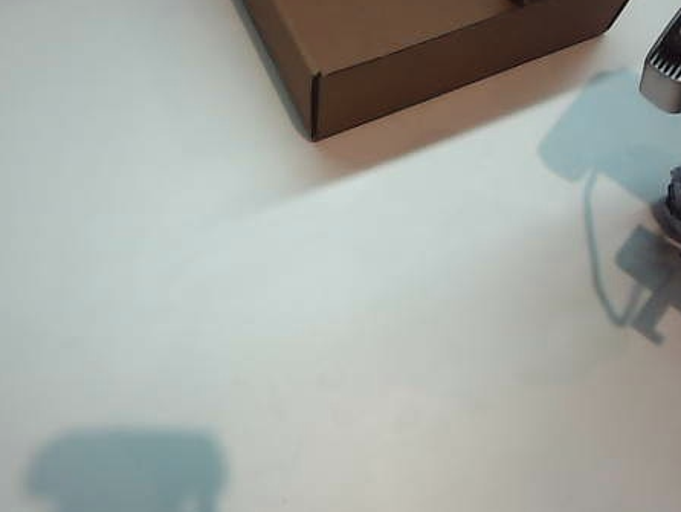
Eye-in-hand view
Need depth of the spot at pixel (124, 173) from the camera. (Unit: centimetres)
39.8
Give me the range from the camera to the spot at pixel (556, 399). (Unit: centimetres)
36.3
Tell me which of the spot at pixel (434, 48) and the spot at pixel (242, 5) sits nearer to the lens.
spot at pixel (434, 48)
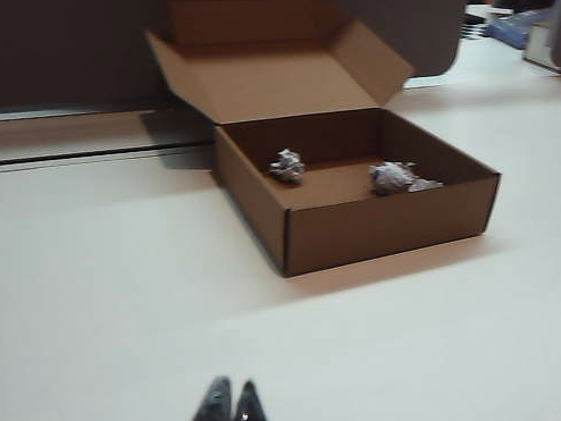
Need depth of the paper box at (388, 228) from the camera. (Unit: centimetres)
42.8
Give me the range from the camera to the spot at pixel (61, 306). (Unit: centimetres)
37.8
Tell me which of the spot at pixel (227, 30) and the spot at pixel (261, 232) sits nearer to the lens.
spot at pixel (261, 232)
